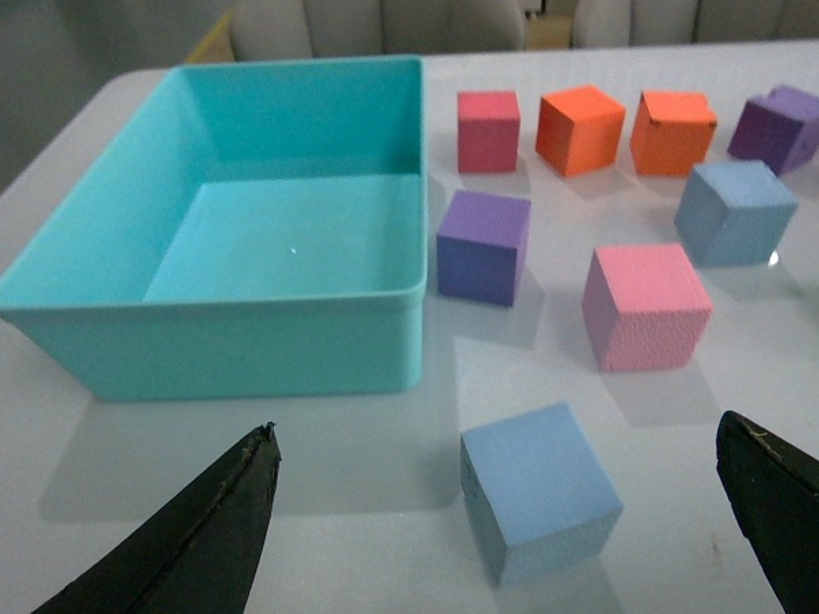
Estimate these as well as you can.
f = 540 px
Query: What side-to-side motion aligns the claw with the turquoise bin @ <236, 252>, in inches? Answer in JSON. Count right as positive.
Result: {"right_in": -7.0}
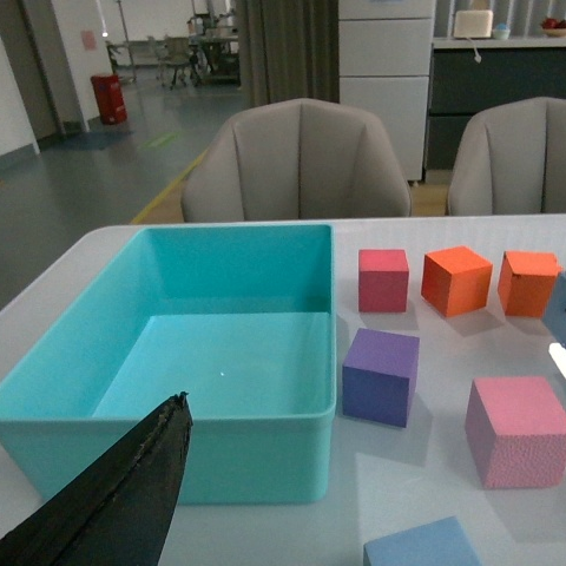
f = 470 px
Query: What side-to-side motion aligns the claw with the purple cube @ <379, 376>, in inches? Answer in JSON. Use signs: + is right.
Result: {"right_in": 1.4}
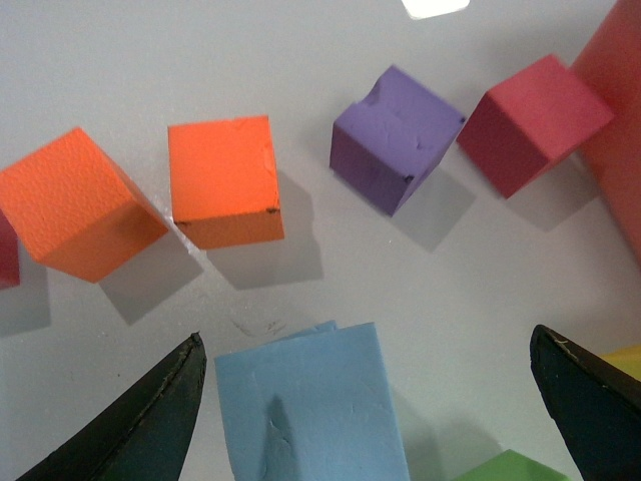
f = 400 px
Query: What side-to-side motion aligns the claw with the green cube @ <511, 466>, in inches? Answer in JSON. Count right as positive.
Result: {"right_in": 3.7}
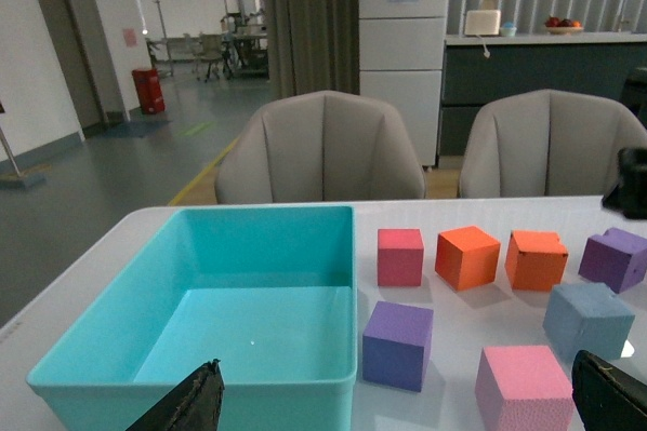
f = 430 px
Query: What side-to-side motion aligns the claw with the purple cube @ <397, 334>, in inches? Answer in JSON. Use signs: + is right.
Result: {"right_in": 1.5}
